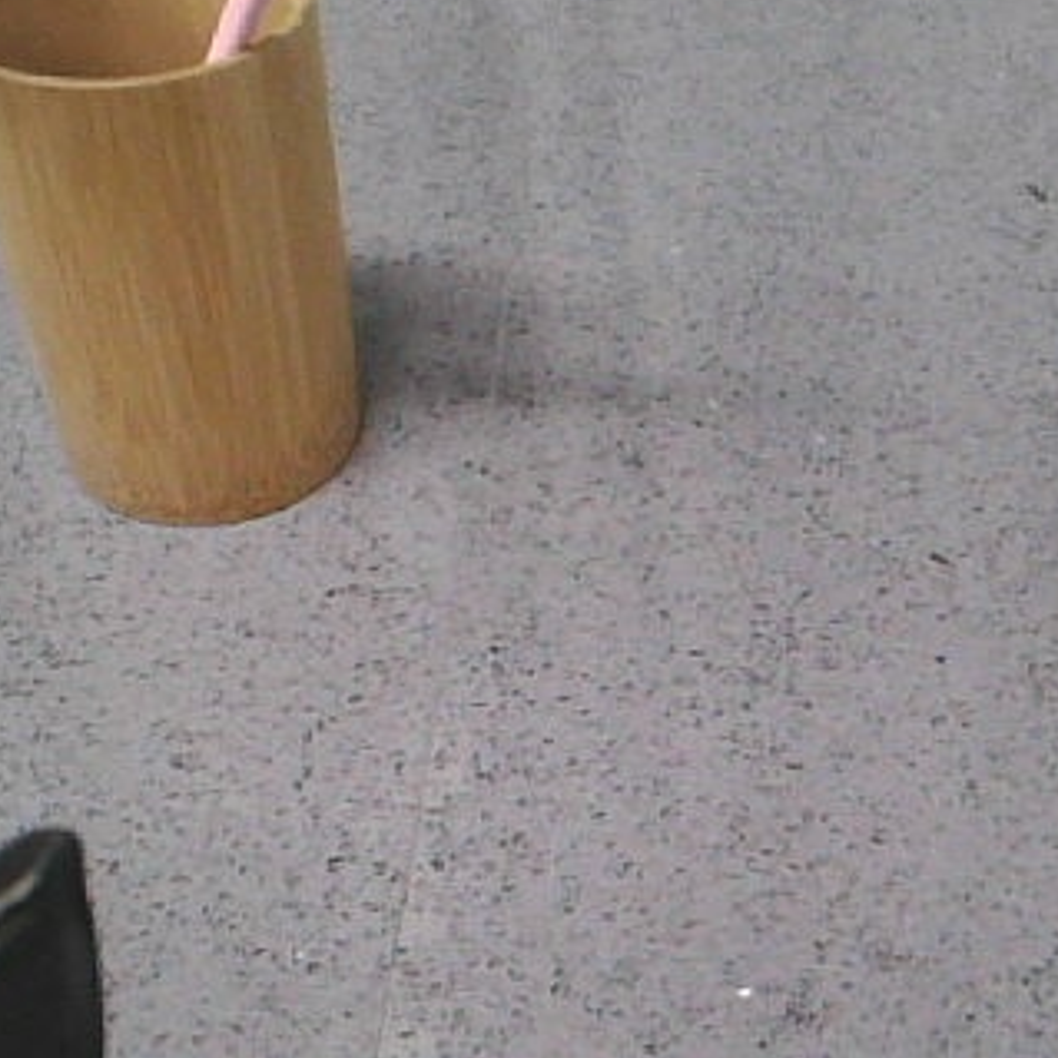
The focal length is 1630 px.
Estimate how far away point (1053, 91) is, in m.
0.58
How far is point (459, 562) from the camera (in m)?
0.41
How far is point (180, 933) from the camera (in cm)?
33.7
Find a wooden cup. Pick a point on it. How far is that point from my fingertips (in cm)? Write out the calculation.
Where the fingertips would meet: pixel (647, 940), depth ≈ 11.7 cm
Wooden cup: pixel (157, 184), depth ≈ 34.3 cm
Forward = object depth - fingertip depth = 34.3 - 11.7 = 22.6 cm
Right of the fingertips ≈ -9.7 cm
Down from the fingertips ≈ -9.7 cm
Distance = √(forward² + right² + down²) = √(22.6² + (-9.7)² + (-9.7)²) = 26.4 cm
